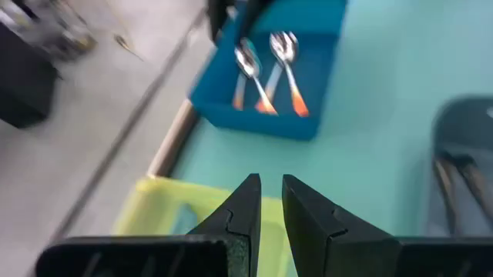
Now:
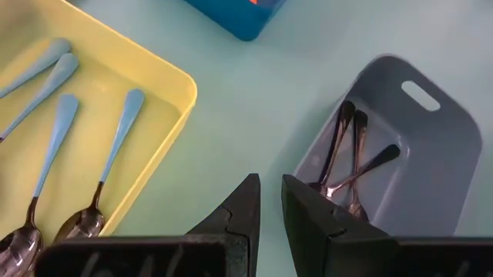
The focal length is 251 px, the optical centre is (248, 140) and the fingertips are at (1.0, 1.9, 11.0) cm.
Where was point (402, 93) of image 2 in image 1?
[489, 118]
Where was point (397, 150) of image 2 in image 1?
out of view
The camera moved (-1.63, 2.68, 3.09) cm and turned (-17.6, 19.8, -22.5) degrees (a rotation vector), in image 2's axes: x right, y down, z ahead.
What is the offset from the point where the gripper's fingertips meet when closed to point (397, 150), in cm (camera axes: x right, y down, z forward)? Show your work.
Match in image 1: out of view, so can't triangulate
Depth by eye ≈ 30.7 cm
Right of the camera ≈ 18.4 cm
Down from the camera ≈ 1.2 cm
Offset = (right, down, depth) − fingertips = (18.4, 1.2, 30.7) − (1.0, 1.9, 11.0) = (17.4, -0.7, 19.7) cm
Between the fingers? no
